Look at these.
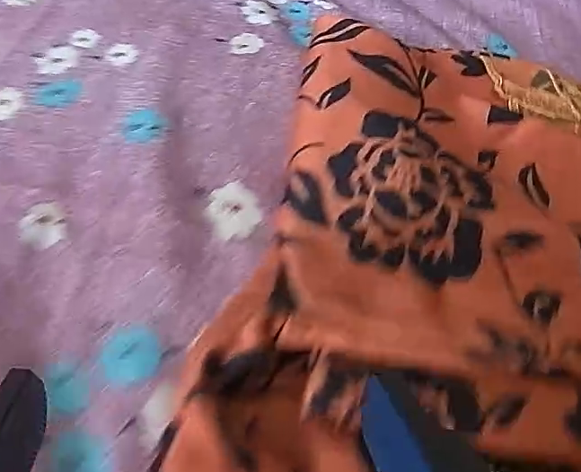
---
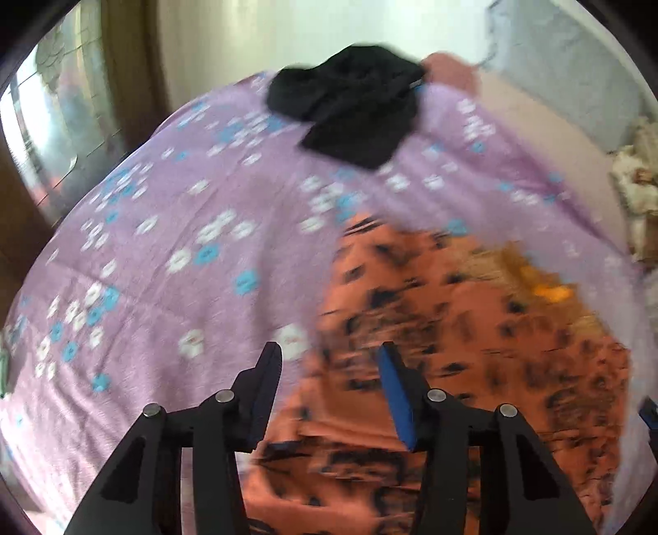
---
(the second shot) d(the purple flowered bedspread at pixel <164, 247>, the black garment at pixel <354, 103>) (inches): 12
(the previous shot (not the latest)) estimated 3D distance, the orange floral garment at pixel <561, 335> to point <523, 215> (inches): 2
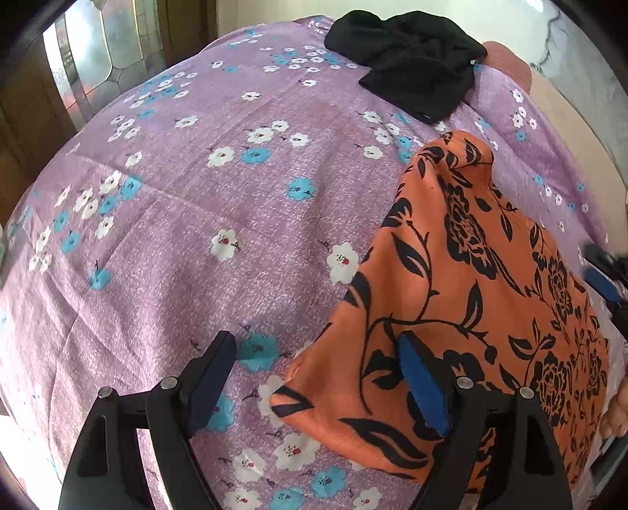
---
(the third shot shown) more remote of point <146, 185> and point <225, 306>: point <146, 185>
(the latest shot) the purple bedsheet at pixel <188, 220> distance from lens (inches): 6
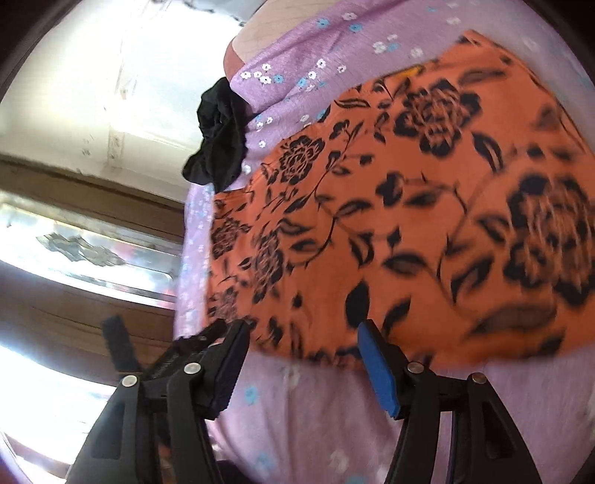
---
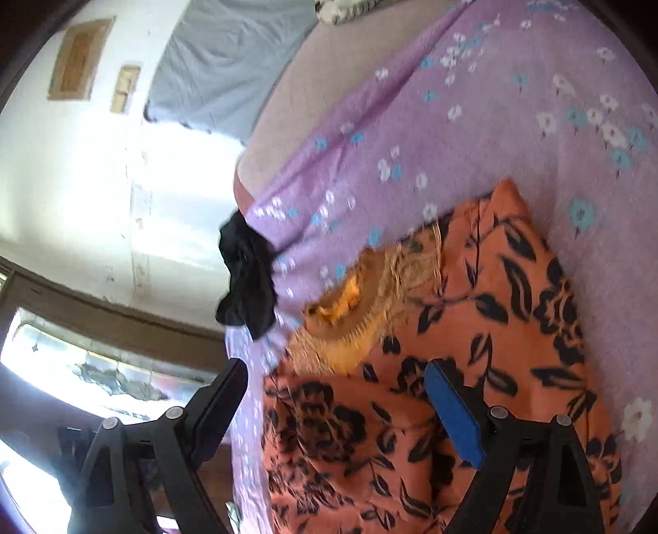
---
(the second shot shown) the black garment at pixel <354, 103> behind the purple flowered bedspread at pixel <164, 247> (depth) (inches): 3
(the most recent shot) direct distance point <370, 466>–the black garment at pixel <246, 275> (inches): 20
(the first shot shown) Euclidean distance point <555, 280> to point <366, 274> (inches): 3
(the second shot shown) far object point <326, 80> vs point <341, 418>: point <326, 80>
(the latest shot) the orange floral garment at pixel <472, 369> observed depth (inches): 5
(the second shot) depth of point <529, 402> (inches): 5
